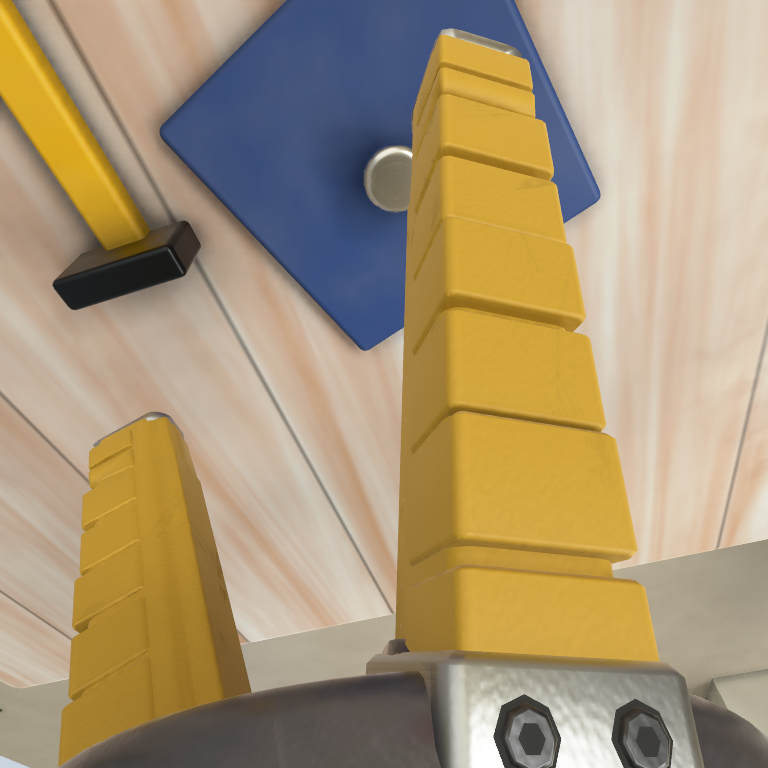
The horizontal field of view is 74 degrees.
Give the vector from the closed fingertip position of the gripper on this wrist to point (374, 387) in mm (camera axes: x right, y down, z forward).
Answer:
(-3, 6, 152)

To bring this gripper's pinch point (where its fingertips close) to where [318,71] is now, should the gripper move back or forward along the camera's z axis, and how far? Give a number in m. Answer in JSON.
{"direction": "forward", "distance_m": 0.048}

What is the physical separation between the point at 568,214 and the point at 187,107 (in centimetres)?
16.5

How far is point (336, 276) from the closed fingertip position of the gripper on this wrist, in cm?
11.1

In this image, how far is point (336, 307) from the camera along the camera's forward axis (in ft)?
0.822

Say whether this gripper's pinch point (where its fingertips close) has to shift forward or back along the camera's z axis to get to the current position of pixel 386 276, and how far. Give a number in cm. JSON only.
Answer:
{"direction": "forward", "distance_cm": 10.1}

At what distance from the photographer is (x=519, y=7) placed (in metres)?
0.187

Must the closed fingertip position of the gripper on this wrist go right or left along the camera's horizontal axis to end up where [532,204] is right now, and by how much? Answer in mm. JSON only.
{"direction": "right", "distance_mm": 22}

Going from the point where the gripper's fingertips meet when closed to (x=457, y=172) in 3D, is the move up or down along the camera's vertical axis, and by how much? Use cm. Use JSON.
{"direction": "up", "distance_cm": 2.3}

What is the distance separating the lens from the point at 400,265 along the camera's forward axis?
239mm

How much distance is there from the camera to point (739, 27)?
0.195 meters

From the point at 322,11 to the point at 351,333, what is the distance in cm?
13.4

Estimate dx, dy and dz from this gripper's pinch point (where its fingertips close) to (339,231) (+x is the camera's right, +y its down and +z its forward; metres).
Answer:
(-0.017, -0.064, 0.086)

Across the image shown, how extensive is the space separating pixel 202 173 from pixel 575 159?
0.512 ft

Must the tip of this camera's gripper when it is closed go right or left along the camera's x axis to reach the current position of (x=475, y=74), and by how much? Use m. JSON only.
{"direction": "right", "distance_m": 0.017}

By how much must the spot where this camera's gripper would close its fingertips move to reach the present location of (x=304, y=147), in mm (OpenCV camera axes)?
(-29, -91, 63)

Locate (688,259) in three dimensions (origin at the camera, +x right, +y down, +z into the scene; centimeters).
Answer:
(15.3, -6.3, 25.4)

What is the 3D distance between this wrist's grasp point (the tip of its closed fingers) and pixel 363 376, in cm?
14.7

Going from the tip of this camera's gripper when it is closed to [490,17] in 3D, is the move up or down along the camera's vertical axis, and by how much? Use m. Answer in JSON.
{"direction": "up", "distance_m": 0.127}

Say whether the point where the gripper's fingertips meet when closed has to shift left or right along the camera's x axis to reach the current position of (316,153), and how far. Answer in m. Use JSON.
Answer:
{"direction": "left", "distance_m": 0.025}
